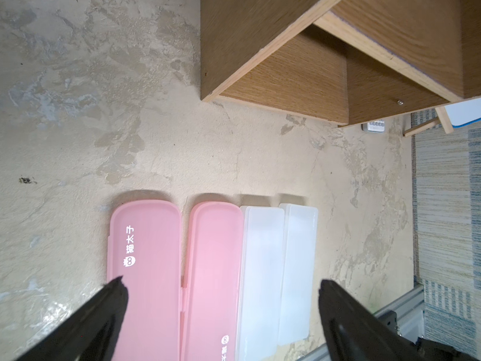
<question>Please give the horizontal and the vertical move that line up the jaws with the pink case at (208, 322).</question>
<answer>left: 2.2 cm, down: 17.5 cm</answer>
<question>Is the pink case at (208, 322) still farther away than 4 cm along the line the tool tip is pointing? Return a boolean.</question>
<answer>true</answer>
